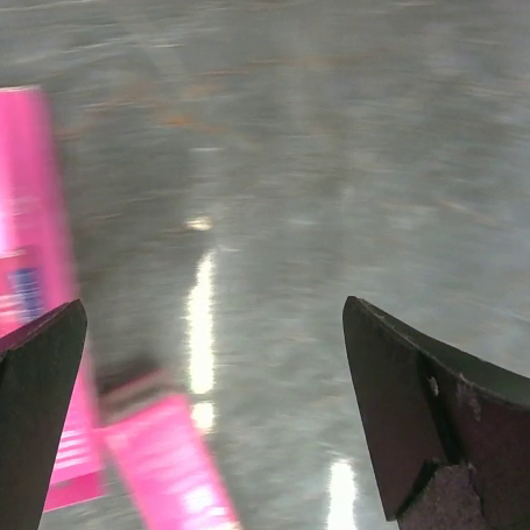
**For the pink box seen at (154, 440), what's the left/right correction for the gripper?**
Left 2.7cm.

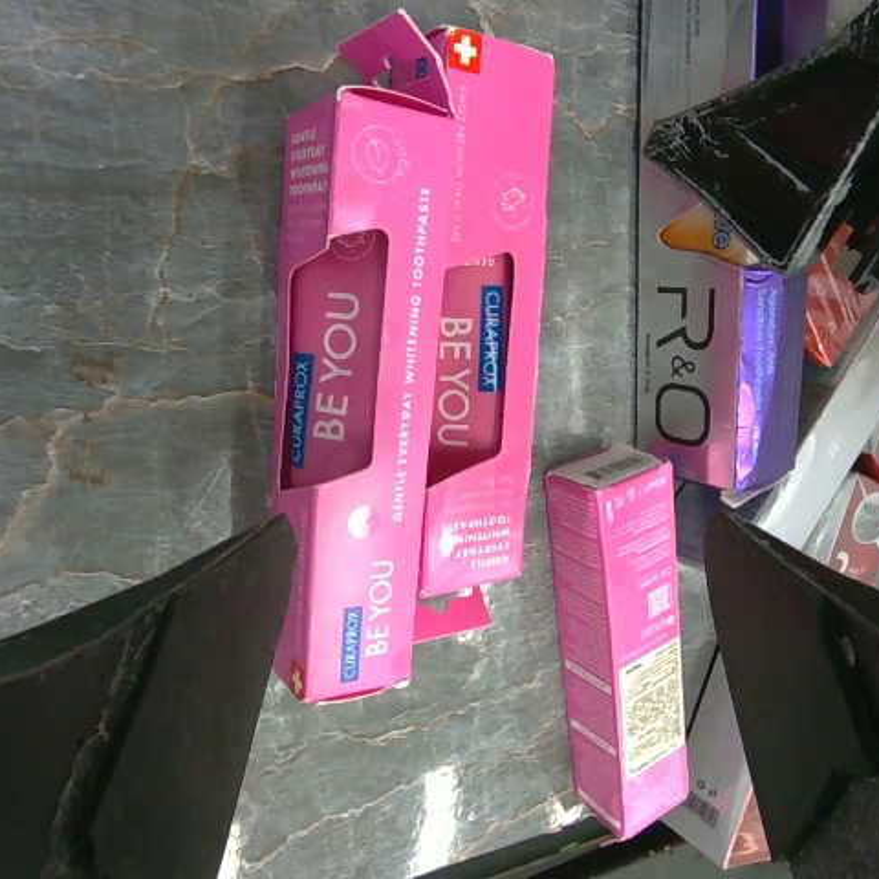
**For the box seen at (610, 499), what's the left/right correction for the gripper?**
Right 3.9cm.

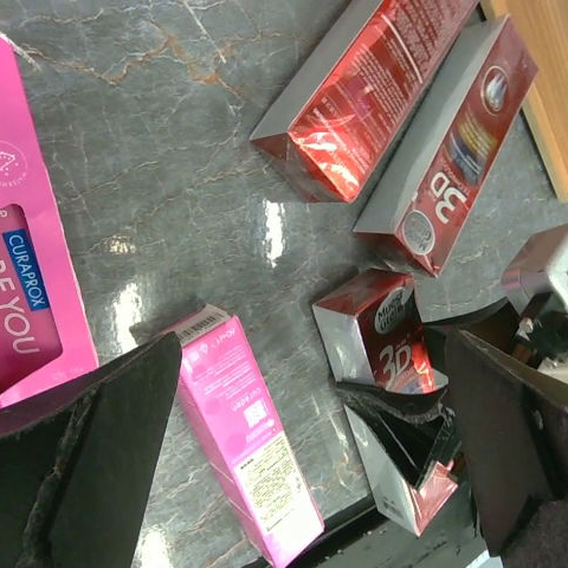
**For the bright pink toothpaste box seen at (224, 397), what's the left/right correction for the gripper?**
Left 4.5cm.

